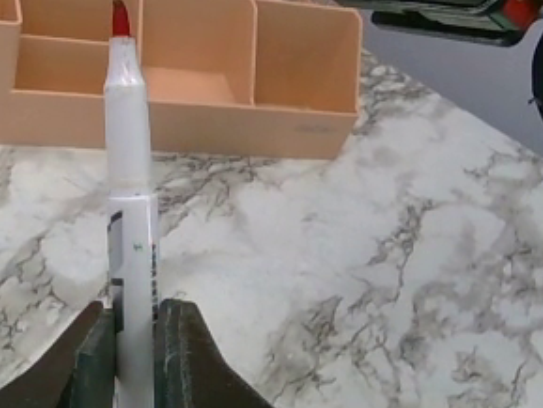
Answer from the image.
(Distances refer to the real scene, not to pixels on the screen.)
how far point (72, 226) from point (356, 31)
9.9 inches
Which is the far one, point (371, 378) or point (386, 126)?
point (386, 126)
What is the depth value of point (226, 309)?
16.4 inches
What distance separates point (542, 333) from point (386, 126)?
8.1 inches
